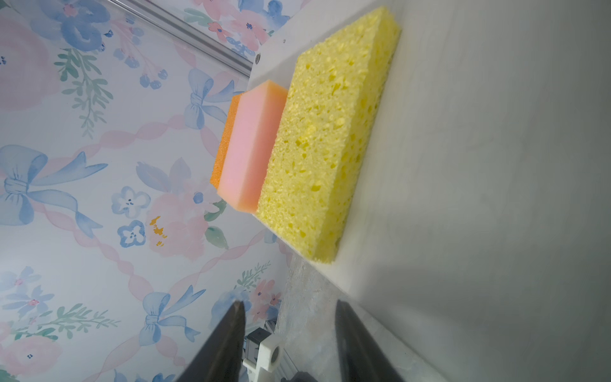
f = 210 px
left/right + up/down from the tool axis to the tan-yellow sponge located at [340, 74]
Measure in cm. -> 3.0 centimetres right; 8.8 centimetres up
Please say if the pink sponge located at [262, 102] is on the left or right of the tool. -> left
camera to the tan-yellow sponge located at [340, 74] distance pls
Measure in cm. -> 11.6 centimetres
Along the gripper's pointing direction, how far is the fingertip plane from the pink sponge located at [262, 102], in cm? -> 12.5 centimetres
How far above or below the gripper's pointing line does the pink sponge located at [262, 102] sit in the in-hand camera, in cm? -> 6.9 centimetres up
